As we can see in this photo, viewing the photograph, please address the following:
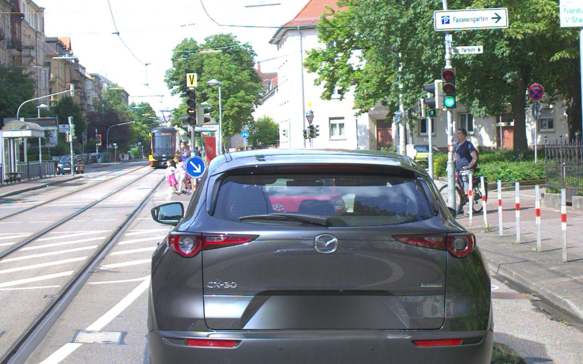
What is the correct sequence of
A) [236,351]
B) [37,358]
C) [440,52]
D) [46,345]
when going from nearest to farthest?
[236,351]
[37,358]
[46,345]
[440,52]

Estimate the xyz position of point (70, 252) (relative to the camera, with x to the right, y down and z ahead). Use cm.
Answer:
(-326, 104, 1887)

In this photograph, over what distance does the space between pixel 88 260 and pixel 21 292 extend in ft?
13.0

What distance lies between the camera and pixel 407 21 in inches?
1816

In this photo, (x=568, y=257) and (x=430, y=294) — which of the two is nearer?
(x=430, y=294)

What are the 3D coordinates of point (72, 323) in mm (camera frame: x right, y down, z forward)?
(-1924, 1232, 11268)

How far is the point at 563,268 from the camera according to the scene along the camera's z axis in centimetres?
1536

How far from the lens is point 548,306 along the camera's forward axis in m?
13.9

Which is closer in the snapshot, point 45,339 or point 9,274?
point 45,339

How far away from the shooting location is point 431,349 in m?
6.10

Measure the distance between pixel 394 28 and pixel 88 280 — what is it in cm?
3149

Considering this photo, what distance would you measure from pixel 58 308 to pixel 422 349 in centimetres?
694

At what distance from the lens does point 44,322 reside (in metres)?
11.4

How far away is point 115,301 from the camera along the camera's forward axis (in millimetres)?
12956

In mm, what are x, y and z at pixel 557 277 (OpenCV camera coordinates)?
(3023, 1085, 14571)

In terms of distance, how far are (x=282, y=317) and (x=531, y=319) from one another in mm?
6358

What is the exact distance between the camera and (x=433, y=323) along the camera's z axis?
20.3ft

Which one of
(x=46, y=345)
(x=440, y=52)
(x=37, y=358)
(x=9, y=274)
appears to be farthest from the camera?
(x=440, y=52)

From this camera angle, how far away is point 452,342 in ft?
20.1

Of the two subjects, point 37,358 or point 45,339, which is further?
point 45,339

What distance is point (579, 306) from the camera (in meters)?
12.3

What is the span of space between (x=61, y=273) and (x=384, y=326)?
1022 cm

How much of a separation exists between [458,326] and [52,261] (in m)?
12.1
